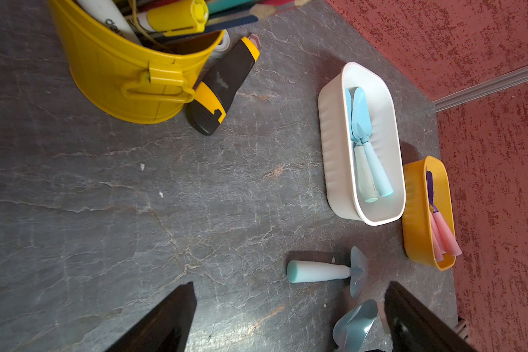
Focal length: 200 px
Question: With the camera as the reference point, is the white storage box at (382, 212) farther or closer than the yellow cup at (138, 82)?
Answer: farther

Question: Would moving the gripper to the right take it away from the yellow cup? Answer yes or no.
Answer: yes

Question: For the white storage box at (382, 212) to end up at the yellow cup, does it shift right or left?
Answer: left

Question: In the image, going from the yellow cup to the white storage box at (382, 212), is the direction up or down?
Answer: down

